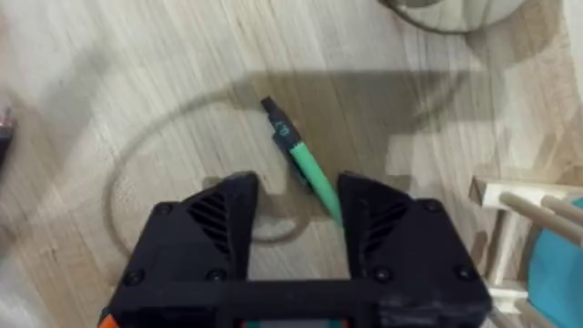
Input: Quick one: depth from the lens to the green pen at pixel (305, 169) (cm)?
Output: 19.7 cm.
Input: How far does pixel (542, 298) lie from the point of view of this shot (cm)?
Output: 19.6 cm.
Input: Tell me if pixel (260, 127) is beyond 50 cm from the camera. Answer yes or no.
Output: No.
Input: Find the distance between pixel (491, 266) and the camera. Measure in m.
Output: 0.213 m.
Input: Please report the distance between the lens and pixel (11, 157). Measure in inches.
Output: 8.0 in.
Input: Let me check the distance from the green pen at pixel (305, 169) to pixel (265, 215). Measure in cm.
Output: 4.2 cm.
